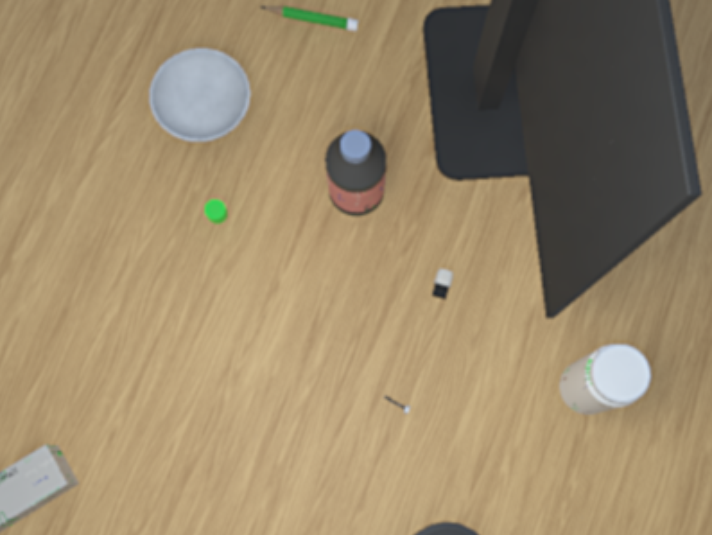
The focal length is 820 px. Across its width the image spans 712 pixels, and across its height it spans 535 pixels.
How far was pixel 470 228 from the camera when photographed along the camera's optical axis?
94.8 centimetres

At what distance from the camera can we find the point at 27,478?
84.8cm

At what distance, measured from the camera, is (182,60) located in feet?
3.209

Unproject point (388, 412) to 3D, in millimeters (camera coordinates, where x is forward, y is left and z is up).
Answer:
(898, -36, -158)

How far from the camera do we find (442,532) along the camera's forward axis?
0.862 m

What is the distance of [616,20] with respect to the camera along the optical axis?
55.6cm

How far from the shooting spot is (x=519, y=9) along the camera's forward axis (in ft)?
2.519

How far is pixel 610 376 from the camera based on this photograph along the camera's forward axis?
772 millimetres

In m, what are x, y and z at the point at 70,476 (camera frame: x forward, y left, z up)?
(0.869, 0.299, -0.220)

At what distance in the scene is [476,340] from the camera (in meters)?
0.916

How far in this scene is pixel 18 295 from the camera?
0.934 meters
